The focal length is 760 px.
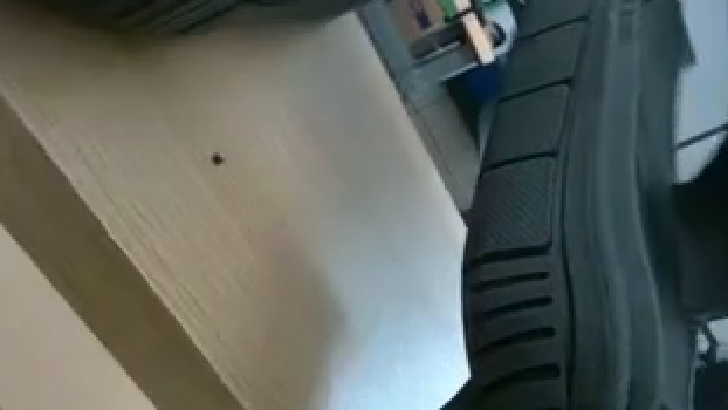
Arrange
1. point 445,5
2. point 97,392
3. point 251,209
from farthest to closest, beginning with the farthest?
1. point 445,5
2. point 97,392
3. point 251,209

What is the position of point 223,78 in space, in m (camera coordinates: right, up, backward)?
(-0.025, 0.023, -0.150)

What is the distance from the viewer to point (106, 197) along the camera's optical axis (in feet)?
0.336

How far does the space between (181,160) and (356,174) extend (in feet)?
0.290

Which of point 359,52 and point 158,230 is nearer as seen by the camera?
point 158,230

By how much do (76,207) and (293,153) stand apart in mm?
73

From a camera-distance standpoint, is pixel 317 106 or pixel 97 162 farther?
pixel 317 106

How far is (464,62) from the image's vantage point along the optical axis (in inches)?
111.55

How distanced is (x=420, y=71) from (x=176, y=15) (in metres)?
2.822

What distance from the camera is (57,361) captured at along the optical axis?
11.71 inches

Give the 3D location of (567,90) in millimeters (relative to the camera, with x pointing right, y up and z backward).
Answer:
(26, 15, -96)

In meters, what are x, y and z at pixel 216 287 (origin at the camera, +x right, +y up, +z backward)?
(-0.021, -0.012, -0.116)

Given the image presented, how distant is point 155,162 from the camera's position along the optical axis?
0.116 meters

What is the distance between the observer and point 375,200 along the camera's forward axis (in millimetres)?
212

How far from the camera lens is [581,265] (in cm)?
8.6

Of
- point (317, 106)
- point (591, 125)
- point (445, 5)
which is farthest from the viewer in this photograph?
point (445, 5)

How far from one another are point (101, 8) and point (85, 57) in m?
0.017

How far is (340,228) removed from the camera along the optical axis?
0.582 ft

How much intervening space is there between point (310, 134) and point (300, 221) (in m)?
0.033

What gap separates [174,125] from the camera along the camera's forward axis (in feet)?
0.411

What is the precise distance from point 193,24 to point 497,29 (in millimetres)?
2856

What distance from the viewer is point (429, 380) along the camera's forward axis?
191 millimetres

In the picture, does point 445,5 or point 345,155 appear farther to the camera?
point 445,5
